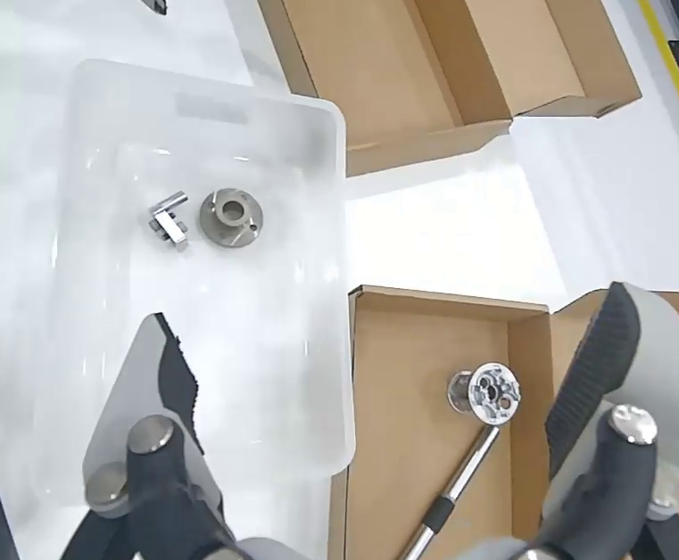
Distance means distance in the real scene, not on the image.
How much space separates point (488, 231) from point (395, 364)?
19.6 cm

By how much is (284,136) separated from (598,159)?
1.397 m

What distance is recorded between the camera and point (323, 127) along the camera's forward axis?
37.6 cm

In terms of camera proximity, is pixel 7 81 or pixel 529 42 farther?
pixel 529 42

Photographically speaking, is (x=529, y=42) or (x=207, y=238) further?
(x=529, y=42)

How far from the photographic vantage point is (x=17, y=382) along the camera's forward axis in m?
0.351

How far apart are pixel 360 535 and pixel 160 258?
306 mm

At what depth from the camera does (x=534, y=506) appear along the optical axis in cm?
40.1

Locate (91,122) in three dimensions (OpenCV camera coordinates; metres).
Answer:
(-0.203, -0.126, 0.367)

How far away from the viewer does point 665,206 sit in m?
1.437

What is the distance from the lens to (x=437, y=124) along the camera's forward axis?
0.507 meters

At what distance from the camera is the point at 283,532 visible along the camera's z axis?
38.0 cm

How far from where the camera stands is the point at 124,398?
0.096 m

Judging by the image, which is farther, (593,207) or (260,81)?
(593,207)

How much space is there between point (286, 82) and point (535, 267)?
14.06 inches

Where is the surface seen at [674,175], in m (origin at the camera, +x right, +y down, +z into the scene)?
(1.313, -0.402, 1.486)

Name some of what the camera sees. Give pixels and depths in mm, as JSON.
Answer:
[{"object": "flange", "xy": [229, 219], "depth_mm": 407}, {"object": "tray", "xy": [200, 94], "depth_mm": 351}]

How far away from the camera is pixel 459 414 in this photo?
0.441m
